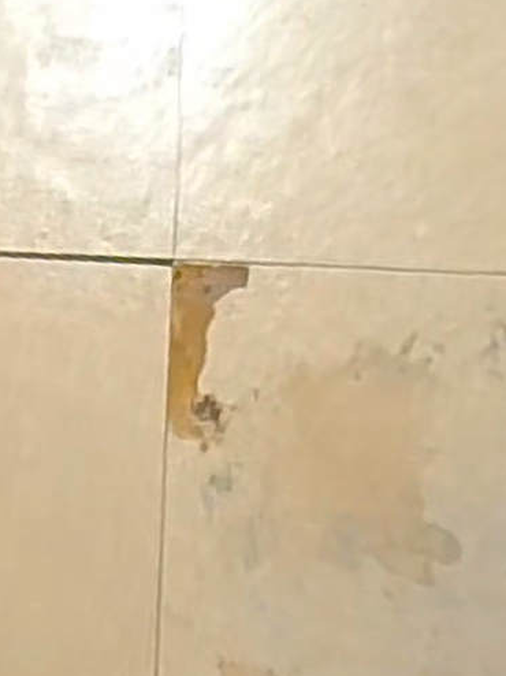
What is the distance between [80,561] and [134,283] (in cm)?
13.4

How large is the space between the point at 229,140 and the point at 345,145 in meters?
0.058

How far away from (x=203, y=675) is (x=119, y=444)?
11.4 cm

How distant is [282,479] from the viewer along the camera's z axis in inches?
19.96

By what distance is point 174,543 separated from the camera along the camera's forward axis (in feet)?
1.631

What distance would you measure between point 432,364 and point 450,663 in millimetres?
142

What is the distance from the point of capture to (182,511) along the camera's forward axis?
1.638 ft

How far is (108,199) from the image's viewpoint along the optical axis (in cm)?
51.6

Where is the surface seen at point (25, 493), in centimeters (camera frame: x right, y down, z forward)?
(-10.7, 7.3, 49.5)

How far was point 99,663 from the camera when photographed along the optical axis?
487 millimetres

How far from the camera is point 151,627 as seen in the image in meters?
0.491

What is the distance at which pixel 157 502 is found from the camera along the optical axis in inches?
19.59

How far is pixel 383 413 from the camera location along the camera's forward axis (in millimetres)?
515

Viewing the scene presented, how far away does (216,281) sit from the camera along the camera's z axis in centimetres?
51.6

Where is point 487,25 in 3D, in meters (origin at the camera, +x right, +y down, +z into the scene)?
(0.117, -0.156, 0.544)

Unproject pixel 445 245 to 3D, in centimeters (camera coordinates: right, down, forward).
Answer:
(9.4, -4.5, 53.0)

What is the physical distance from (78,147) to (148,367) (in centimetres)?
11.3

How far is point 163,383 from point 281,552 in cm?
9.7
